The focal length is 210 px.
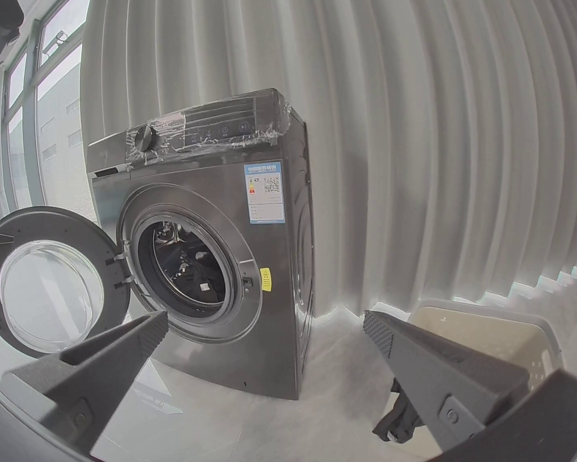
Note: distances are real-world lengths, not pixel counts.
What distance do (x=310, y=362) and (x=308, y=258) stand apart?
0.418 meters

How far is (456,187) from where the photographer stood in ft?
2.295

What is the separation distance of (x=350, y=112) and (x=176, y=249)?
842mm

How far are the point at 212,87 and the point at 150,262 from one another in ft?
2.358

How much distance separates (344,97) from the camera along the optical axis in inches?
26.60

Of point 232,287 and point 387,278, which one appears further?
point 387,278

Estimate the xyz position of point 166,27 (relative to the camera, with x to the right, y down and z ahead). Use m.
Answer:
(-0.535, -0.909, 0.594)

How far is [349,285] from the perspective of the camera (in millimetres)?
938

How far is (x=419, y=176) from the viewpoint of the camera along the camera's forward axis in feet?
2.327

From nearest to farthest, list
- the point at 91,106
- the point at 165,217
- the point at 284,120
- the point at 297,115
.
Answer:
the point at 284,120, the point at 165,217, the point at 297,115, the point at 91,106

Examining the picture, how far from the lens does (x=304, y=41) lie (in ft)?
1.885

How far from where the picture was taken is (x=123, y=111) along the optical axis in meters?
0.750

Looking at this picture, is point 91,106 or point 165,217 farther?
point 91,106

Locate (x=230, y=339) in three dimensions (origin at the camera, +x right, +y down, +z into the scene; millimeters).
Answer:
(-150, 294, 529)

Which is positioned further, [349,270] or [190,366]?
[349,270]

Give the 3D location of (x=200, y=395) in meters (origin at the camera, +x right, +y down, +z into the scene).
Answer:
(-0.277, 0.568, 0.589)

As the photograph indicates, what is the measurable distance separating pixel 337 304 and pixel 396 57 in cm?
106.6

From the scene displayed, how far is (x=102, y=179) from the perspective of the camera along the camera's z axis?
1.438 ft

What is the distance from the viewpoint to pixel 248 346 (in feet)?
1.691

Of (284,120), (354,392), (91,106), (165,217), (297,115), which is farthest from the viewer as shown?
(91,106)

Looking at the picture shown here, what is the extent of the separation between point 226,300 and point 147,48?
1.137 meters

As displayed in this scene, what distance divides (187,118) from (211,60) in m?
0.603

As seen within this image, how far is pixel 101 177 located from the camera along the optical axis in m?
0.438
